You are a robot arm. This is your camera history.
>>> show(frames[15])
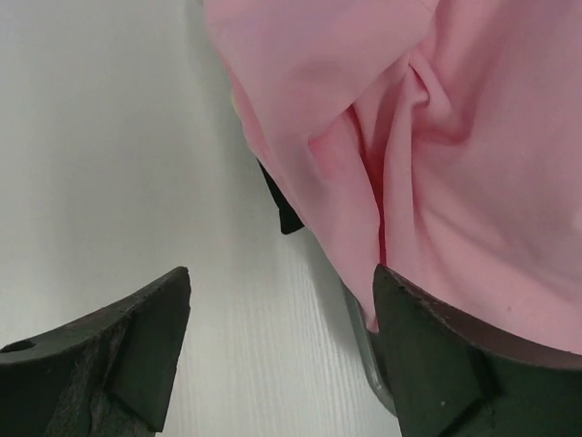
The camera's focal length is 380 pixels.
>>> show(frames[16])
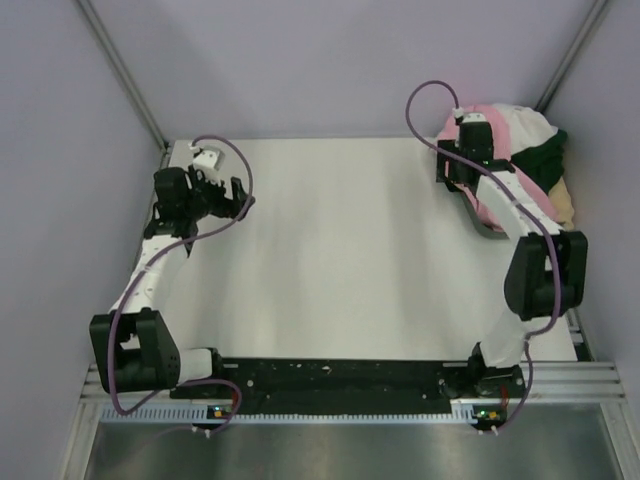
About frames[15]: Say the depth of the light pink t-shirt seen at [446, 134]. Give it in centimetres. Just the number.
20
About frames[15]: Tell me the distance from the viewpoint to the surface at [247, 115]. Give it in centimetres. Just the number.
23
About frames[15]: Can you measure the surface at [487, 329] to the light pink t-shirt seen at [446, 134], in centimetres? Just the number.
14
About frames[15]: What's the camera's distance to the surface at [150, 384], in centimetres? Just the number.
10
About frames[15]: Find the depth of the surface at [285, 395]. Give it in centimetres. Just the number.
29
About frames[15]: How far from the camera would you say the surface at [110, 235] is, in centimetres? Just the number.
28
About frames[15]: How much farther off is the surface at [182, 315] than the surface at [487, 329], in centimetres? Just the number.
5
